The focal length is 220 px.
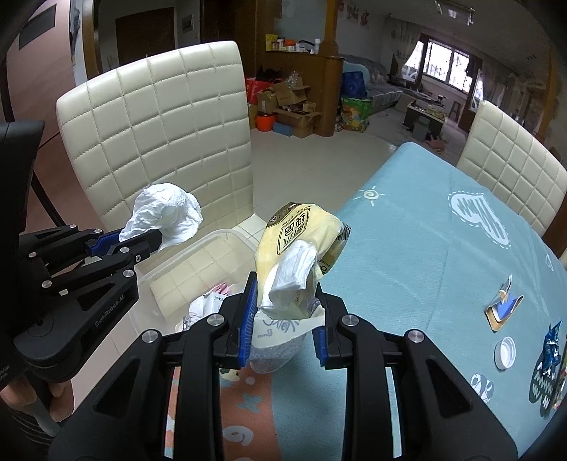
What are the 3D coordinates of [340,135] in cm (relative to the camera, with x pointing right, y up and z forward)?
(61.9, 98.2, 214.2)

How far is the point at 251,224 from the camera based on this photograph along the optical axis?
2.157ft

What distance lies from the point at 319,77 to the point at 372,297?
7.006 ft

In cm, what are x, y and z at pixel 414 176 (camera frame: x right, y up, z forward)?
(23.2, 8.9, 32.9)

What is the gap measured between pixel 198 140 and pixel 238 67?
180 mm

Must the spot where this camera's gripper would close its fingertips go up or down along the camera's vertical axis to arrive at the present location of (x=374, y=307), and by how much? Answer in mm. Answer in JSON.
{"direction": "down", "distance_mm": 36}

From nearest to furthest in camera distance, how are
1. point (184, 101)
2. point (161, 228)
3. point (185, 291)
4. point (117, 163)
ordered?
1. point (161, 228)
2. point (117, 163)
3. point (184, 101)
4. point (185, 291)

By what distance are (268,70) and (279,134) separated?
73.8 cm

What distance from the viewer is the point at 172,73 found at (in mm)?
292

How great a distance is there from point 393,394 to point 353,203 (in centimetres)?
22.8

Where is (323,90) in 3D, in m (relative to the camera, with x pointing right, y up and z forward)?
(0.390, 1.304, 1.769)

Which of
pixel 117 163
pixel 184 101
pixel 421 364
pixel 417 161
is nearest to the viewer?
pixel 421 364

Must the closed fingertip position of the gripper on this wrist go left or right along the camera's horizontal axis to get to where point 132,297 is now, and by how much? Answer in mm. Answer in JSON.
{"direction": "left", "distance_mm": 80}

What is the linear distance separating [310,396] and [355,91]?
2687mm

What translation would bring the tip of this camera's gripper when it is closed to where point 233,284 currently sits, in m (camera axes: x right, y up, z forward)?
(-0.121, -0.101, 0.379)

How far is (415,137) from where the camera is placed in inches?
93.40

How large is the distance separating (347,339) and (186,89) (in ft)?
1.474

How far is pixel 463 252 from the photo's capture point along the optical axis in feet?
0.718

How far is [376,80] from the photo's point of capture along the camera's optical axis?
3.392 metres

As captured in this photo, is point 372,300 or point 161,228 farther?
point 372,300

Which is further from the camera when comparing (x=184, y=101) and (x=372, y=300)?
(x=184, y=101)

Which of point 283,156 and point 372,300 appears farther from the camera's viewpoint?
point 283,156

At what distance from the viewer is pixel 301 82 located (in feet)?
5.920

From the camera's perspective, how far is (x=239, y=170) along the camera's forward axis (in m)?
0.525

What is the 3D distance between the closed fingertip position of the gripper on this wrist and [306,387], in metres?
0.085

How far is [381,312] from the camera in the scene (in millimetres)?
173

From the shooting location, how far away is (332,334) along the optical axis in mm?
73
